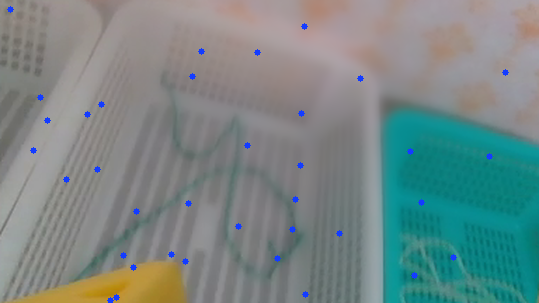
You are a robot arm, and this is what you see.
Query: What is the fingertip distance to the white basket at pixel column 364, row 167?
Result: Approx. 41.1 centimeters
